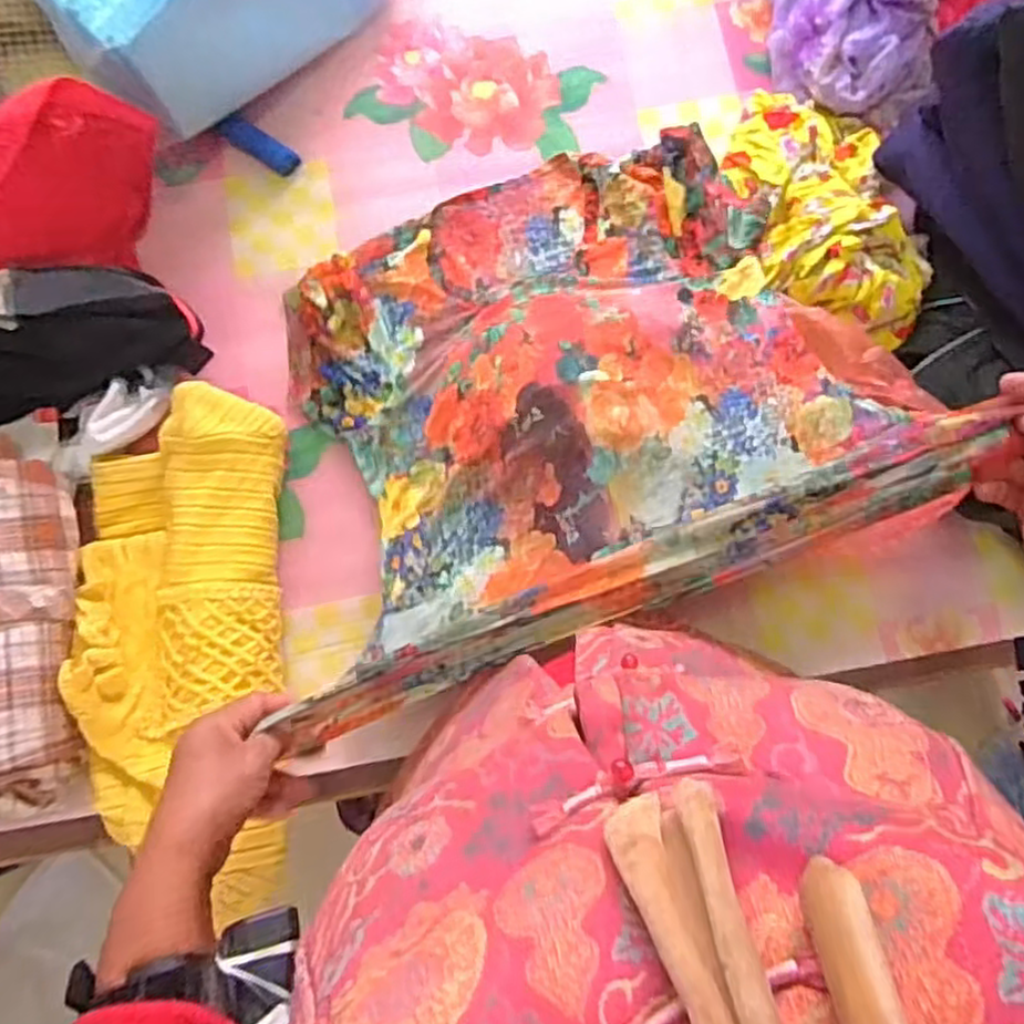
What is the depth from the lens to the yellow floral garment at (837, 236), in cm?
73.0
